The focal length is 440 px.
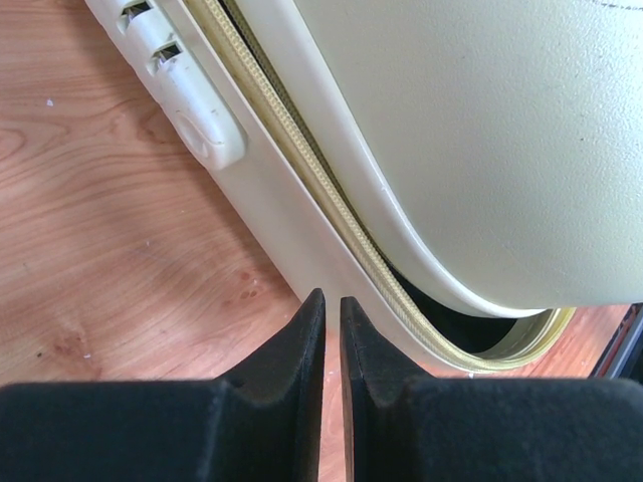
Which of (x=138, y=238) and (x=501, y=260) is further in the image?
(x=138, y=238)

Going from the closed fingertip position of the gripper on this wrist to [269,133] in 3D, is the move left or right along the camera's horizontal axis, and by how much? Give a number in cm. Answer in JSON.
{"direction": "left", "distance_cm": 2.2}

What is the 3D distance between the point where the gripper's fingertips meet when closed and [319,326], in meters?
0.04

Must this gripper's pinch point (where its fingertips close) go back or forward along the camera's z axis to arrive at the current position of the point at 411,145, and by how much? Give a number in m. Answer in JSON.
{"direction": "back", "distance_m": 0.019}

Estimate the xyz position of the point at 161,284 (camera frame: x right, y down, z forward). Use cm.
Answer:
(-8.2, 2.2, 22.3)

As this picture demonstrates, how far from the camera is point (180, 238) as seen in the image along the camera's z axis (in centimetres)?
23.3

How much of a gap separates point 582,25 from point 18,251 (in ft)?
0.72

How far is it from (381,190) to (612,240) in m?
0.07

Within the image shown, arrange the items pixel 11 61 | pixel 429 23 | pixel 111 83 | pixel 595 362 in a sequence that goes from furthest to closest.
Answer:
1. pixel 595 362
2. pixel 111 83
3. pixel 11 61
4. pixel 429 23

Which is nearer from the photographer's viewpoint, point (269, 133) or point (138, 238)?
point (269, 133)

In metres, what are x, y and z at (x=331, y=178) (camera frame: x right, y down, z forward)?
(0.003, -0.022, 0.152)

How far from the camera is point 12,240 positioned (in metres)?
0.19

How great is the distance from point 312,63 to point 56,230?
0.15 metres

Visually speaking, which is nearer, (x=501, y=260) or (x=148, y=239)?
(x=501, y=260)

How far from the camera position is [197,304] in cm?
23.3

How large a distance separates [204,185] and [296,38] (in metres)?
0.14

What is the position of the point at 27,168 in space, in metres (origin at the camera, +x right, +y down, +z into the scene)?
(-0.132, -0.033, 0.198)

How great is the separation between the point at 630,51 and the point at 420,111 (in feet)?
0.17

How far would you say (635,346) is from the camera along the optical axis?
54.5cm

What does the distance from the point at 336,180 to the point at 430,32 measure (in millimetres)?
58

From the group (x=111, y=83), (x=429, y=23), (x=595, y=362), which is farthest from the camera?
(x=595, y=362)

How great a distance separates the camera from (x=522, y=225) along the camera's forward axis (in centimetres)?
13.1

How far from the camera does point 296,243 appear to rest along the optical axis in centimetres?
18.5

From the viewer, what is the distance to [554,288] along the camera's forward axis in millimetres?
142

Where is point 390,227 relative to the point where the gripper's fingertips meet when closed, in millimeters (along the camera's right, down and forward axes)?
(19, -25, -1)

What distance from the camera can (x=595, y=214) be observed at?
0.12 metres

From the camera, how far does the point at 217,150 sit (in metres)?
0.16
